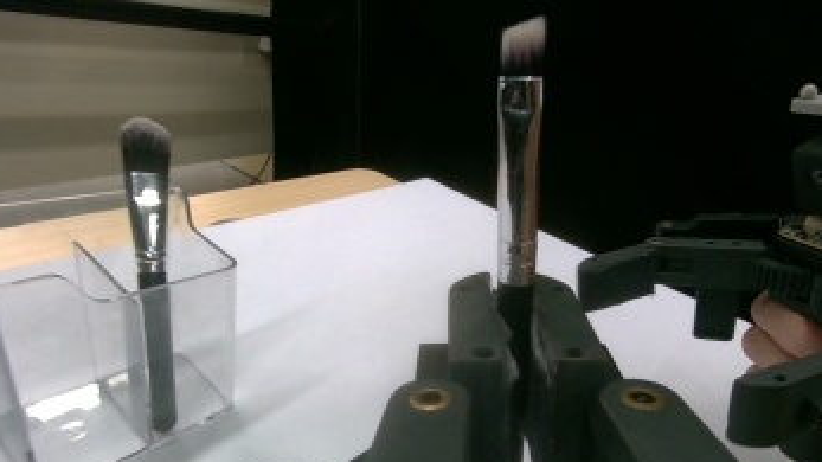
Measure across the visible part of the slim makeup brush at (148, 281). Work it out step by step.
True size ≈ 13.7 cm
Opposite edges: (145, 119), (152, 427)
Apparent size = √((152 − 145)² + (427 − 119)²) = 308 px
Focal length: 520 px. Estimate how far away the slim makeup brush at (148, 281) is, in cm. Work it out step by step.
Distance = focal length × true size ÷ apparent size = 520 × 13.7 ÷ 308 = 23.1 cm
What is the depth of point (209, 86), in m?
1.488
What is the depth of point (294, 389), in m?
0.286
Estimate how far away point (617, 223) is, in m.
0.997
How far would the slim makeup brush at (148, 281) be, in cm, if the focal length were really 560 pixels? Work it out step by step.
Distance = focal length × true size ÷ apparent size = 560 × 13.7 ÷ 308 = 24.9 cm
